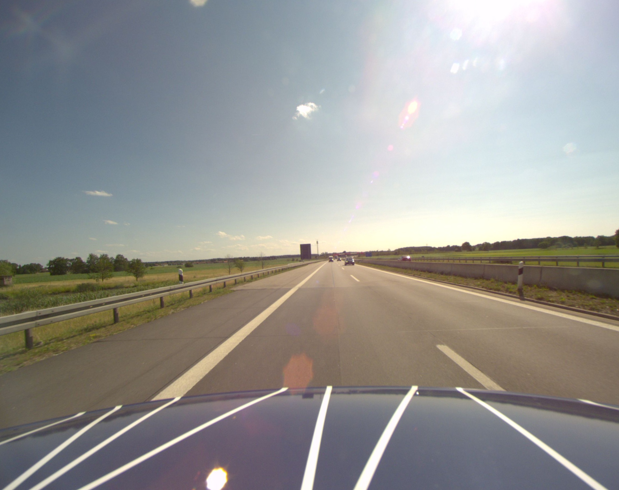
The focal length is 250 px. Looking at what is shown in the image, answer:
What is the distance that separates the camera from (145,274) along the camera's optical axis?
83.5 meters

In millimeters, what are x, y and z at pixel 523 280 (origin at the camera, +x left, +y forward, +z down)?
(-8713, 9467, 1437)

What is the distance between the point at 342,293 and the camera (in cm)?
1122

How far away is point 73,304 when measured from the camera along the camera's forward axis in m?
25.2

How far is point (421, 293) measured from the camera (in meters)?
10.3

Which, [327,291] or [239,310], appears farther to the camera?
[327,291]

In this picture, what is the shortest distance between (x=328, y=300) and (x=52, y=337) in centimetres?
829

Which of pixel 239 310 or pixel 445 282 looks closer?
pixel 239 310

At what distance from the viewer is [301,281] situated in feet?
59.3

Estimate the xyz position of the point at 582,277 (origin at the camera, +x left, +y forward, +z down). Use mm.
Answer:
(-8517, 7135, 1002)

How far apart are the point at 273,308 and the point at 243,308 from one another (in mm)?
1035

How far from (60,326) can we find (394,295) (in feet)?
32.0

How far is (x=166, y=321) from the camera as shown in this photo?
761cm

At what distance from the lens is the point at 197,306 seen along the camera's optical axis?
9.67m

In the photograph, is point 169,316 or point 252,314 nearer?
point 252,314

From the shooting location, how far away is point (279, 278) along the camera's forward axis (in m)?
22.2

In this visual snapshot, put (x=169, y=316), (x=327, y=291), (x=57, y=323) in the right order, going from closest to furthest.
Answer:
(x=57, y=323) → (x=169, y=316) → (x=327, y=291)

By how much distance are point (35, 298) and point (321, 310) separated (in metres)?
28.0

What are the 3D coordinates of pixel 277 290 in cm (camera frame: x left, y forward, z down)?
(162, 1347, 241)

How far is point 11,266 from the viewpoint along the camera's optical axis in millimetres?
82014

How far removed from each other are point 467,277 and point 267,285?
11920 millimetres

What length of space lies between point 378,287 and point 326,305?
18.5 feet

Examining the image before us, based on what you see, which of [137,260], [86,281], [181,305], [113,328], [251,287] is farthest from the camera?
[137,260]
